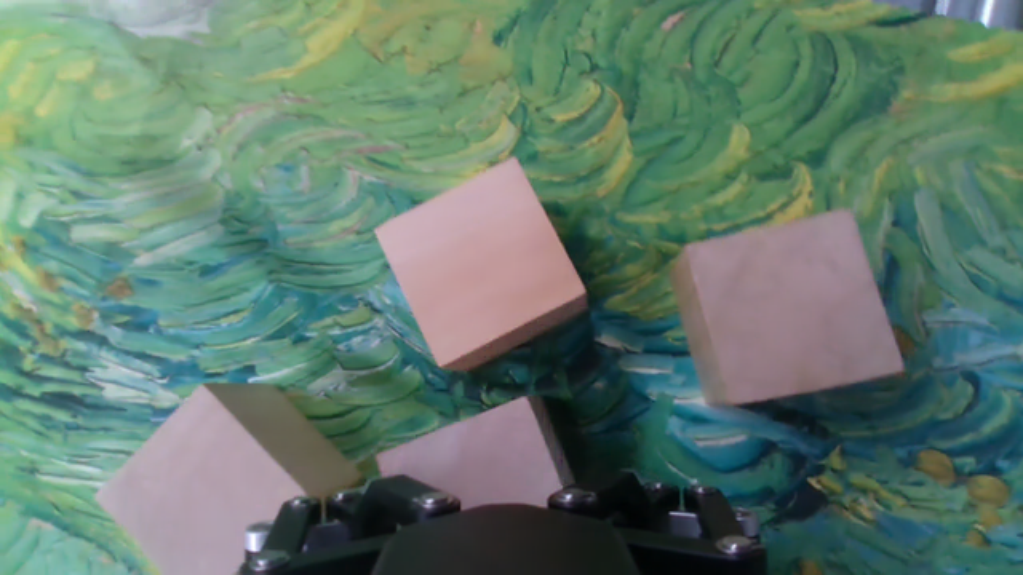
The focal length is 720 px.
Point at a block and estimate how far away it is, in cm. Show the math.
Location: (477, 257)
Edges: (409, 305), (554, 231)
Apparent span = sqrt((554 - 409)^2 + (305 - 231)^2) = 163 px
Actual span: about 5.9 cm
Distance from the camera = focal length * actual span / apparent span = 720 * 5.9 / 163 = 26.1 cm
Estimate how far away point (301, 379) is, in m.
0.32
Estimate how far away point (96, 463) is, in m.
0.32
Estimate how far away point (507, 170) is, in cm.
26.5
